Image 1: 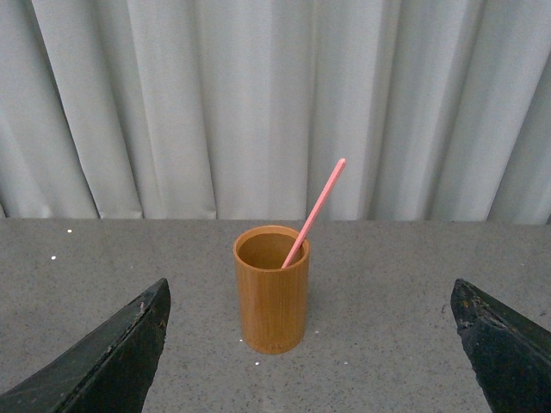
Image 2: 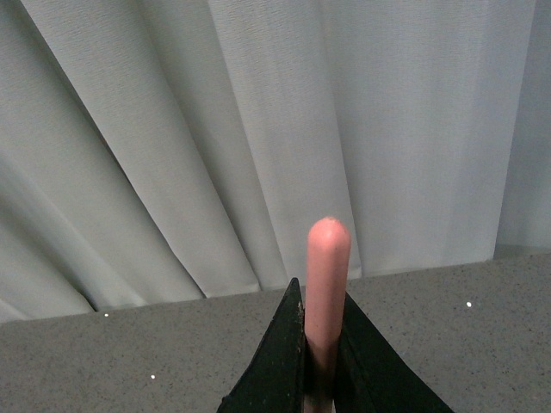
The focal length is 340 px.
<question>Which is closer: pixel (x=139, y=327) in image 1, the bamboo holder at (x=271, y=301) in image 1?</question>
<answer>Pixel (x=139, y=327) in image 1 is the nearer one.</answer>
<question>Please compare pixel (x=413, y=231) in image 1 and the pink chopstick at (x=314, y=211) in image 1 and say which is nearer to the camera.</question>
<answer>The pink chopstick at (x=314, y=211) in image 1, by the look of it.</answer>
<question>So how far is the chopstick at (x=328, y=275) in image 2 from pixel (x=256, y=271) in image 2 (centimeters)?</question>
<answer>My estimate is 41.2cm.</answer>
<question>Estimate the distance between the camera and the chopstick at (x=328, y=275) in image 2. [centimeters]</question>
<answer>7.2cm, roughly.</answer>
